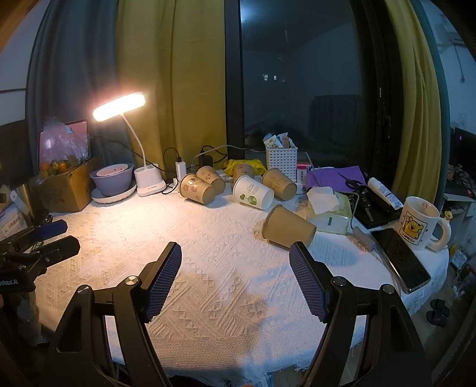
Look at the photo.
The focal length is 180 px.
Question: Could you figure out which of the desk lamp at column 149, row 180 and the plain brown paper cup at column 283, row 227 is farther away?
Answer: desk lamp

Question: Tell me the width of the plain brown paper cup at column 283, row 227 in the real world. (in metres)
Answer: 0.059

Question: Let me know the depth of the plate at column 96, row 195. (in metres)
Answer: 0.495

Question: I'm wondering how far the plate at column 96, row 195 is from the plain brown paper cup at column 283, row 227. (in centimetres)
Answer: 59.0

